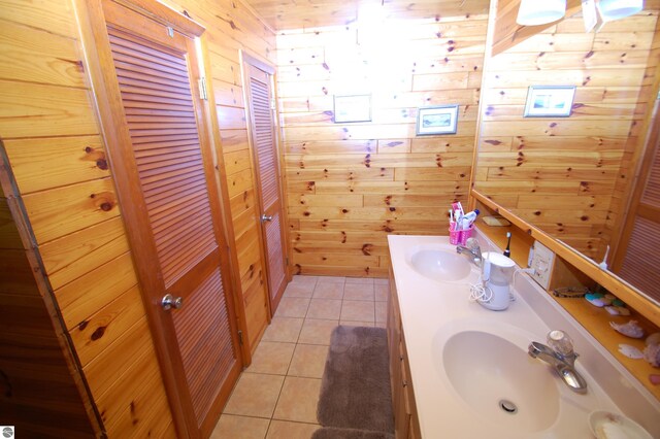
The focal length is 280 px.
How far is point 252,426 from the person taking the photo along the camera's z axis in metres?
1.61

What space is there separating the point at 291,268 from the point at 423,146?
6.14 ft

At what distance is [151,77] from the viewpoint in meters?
1.10

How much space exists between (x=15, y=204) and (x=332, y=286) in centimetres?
255

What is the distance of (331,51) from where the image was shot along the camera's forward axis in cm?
249

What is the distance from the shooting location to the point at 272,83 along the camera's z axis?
8.15 ft

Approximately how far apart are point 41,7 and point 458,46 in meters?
2.59

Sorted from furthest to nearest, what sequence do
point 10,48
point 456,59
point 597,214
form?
point 456,59
point 597,214
point 10,48

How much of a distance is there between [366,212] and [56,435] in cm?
246

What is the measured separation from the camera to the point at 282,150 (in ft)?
9.01

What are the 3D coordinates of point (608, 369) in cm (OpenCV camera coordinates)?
(84, 45, 84)

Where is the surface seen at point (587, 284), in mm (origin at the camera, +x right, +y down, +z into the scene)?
(1034, 263, 1129)

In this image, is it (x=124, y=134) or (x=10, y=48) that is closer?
(x=10, y=48)

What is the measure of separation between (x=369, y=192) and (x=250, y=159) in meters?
1.28

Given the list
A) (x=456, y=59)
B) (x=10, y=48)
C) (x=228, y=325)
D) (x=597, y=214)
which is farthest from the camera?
(x=456, y=59)

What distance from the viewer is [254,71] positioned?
2045 mm

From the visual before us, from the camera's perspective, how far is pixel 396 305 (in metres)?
1.51

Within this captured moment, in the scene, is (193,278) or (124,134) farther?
(193,278)

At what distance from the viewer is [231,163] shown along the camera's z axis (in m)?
1.71

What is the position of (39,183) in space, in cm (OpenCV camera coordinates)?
(-73, -9, 71)

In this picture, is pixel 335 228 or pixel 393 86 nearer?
pixel 393 86

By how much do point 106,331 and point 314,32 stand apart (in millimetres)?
2611

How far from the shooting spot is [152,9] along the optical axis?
1.07m
